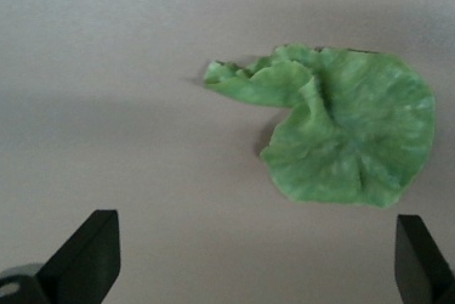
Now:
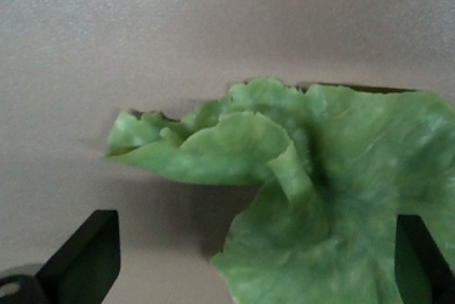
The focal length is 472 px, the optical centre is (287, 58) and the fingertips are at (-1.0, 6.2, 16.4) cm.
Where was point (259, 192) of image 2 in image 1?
[291, 111]
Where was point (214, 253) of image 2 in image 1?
[262, 148]
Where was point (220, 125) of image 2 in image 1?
[273, 66]
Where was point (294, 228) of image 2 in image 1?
[311, 133]
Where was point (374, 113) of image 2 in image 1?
[359, 63]
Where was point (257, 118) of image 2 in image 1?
[293, 64]
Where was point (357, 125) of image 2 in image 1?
[349, 70]
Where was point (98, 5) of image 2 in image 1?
out of view
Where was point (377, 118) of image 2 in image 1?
[361, 66]
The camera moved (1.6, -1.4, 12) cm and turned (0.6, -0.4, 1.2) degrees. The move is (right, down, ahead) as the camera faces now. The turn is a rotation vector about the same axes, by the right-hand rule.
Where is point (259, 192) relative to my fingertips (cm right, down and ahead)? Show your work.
Same point in image 1: (291, 111)
Lens distortion: small
Without the rotation = (291, 111) rotated by (-0.6, 0.4, -1.2) degrees = (295, 116)
Parallax in y = 116 - 192 = -76 px
Pixels from centre = 116 - 58 = 58 px
Depth = (focal length * move down - pixels from centre * move ahead) / parallax = (472 * (-1.4) - 58 * 12) / (-76) = (-660.8 - 696) / (-76) = -1356.8 / (-76) = 17.9 cm
Right of the camera = (x - centre x) * depth / focal length = (259 - 287) * 17.9 / 472 = -1.1 cm
Down from the camera = (y - centre y) * depth / focal length = (192 - 58) * 17.9 / 472 = 5.1 cm
From the fingertips = (right, down, depth) - fingertips = (-1.1, 5.1, 17.9) - (-1.0, 6.2, 16.4) = (-0.1, -1.1, 1.5) cm
Would closing now pinch that exact spot? no
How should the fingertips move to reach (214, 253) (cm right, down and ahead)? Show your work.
Same point in image 1: (262, 148)
Lens distortion: small
Without the rotation = (262, 148) rotated by (-0.6, 0.4, -1.2) degrees = (267, 154)
Parallax in y = 154 - 253 = -99 px
Pixels from centre = 154 - 58 = 96 px
Depth = (focal length * move down - pixels from centre * move ahead) / parallax = (472 * (-1.4) - 96 * 12) / (-99) = (-660.8 - 1152) / (-99) = -1812.8 / (-99) = 18.3 cm
Right of the camera = (x - centre x) * depth / focal length = (214 - 287) * 18.3 / 472 = -2.8 cm
Down from the camera = (y - centre y) * depth / focal length = (253 - 58) * 18.3 / 472 = 7.6 cm
From the fingertips = (right, down, depth) - fingertips = (-2.8, 7.6, 18.3) - (-1.0, 6.2, 16.4) = (-1.8, 1.4, 1.9) cm
Would closing now pinch that exact spot? no
